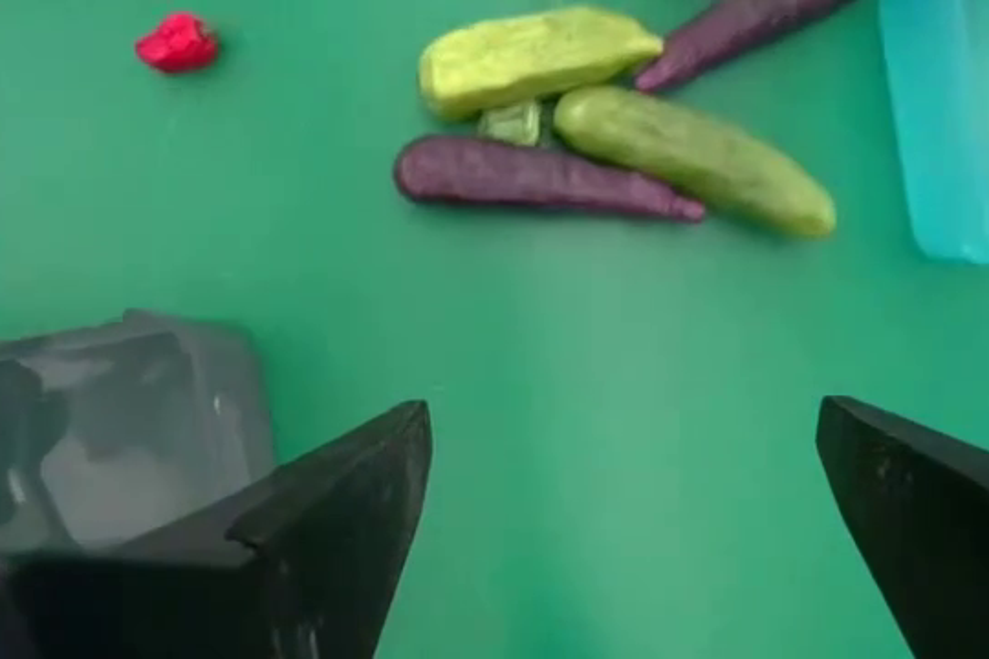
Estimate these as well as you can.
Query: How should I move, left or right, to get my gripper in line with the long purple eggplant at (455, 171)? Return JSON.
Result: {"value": "left"}
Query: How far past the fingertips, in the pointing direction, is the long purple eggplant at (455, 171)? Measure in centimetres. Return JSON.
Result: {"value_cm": 22}
